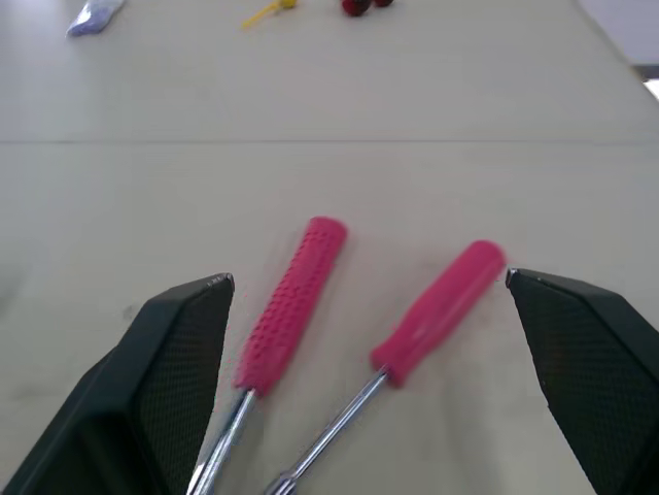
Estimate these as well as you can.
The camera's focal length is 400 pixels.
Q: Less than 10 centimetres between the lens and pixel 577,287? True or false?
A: True.
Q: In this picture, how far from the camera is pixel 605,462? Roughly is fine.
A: 7 centimetres.
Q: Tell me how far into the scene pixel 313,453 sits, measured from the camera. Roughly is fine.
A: About 15 centimetres.
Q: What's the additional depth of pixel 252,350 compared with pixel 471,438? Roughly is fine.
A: It's 2 centimetres deeper.
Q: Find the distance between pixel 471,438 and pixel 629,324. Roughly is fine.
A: Just about 10 centimetres.
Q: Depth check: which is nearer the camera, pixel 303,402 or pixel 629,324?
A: Pixel 629,324 sits closer.
